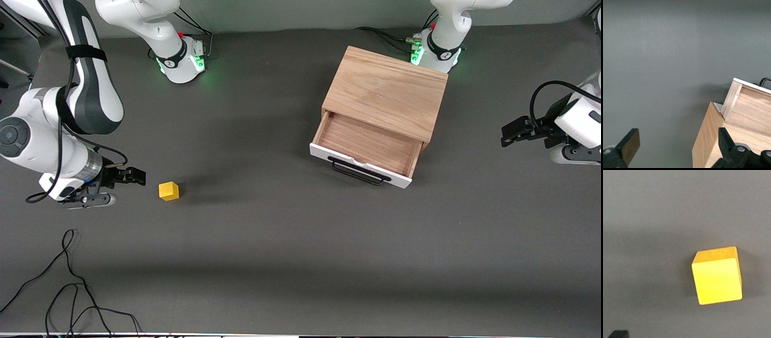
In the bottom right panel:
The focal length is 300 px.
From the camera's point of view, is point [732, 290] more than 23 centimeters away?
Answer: Yes
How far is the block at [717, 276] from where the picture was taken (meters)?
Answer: 0.333 meters
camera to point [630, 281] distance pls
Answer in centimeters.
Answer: 40.6 centimeters
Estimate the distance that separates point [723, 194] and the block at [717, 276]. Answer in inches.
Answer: 3.9 inches
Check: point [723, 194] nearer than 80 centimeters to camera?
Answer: Yes
